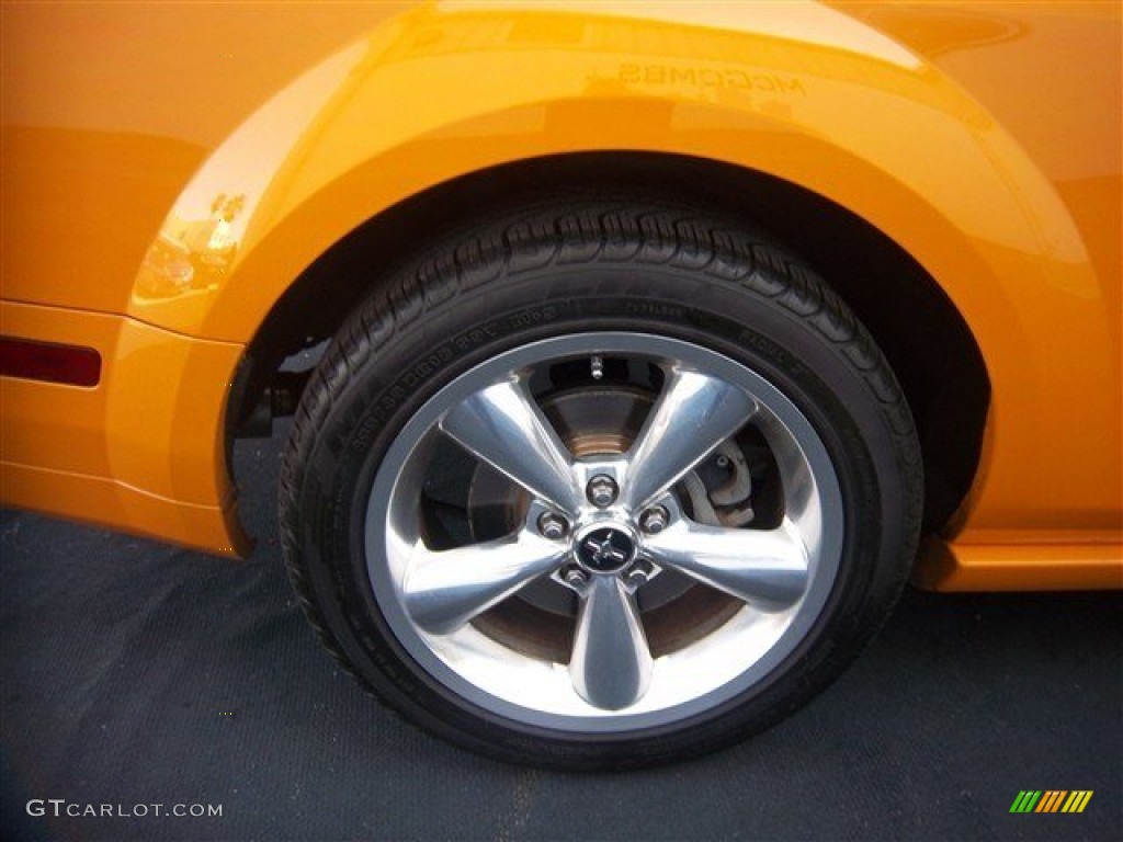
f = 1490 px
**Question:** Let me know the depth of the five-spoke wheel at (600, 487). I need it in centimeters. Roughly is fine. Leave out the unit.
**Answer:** 156

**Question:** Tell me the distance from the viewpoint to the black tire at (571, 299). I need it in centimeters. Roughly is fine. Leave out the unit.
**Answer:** 143

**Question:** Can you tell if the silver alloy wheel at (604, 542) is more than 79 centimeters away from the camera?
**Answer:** Yes.

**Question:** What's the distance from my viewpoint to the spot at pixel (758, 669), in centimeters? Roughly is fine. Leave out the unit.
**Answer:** 163

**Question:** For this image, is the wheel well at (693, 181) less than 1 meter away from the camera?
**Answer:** No.

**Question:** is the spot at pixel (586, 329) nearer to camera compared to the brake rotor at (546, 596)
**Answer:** Yes.

